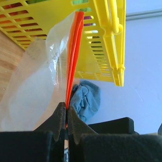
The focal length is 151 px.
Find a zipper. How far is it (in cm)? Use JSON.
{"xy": [71, 65], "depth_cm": 13.2}
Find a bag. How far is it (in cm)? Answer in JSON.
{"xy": [28, 90], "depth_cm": 17.4}
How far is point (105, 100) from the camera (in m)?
0.849
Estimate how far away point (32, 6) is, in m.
0.220
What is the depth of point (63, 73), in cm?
14.2
